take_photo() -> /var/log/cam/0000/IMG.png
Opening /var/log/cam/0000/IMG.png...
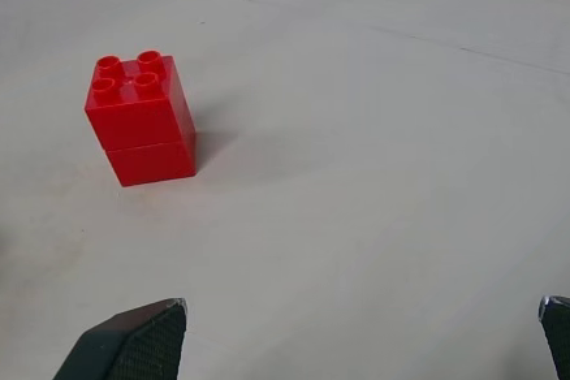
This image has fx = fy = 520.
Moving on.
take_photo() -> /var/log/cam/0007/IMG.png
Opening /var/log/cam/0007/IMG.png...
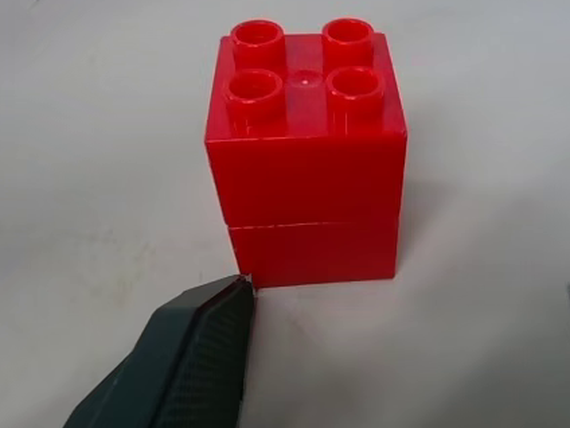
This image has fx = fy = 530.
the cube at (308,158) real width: 31 mm.
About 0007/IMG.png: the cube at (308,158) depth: 84 mm.
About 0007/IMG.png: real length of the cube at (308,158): 48 mm.
